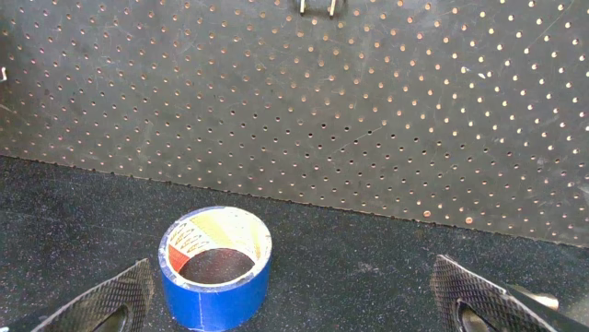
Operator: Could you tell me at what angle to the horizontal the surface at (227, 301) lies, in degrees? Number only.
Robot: 89
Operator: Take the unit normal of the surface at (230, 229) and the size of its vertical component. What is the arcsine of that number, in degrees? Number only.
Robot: 11
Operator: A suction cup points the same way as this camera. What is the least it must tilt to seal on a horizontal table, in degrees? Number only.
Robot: 60
